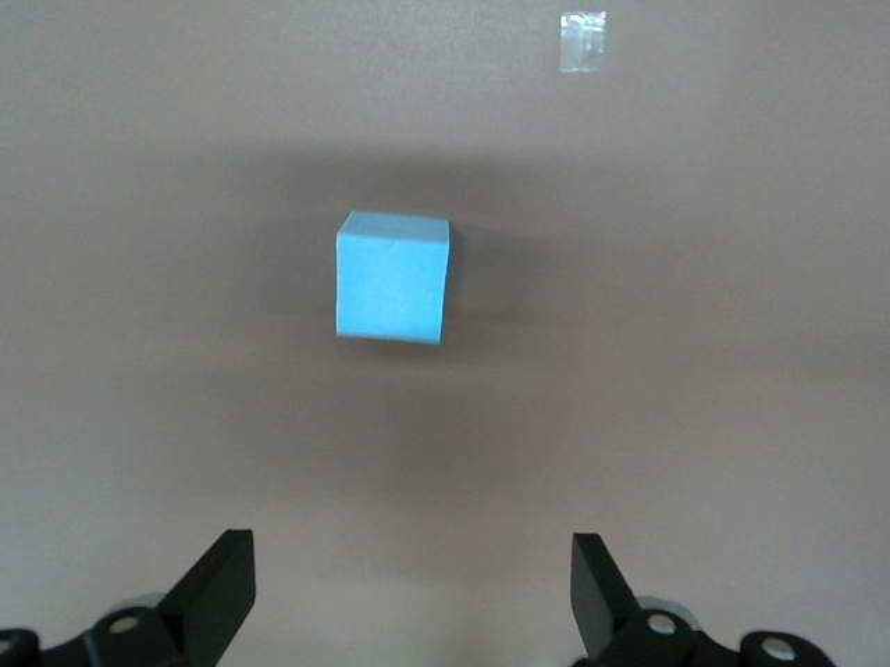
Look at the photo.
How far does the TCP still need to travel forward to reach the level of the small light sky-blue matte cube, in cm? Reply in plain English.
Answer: 15.0 cm.
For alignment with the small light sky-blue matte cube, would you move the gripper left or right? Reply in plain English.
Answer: Easy: left.
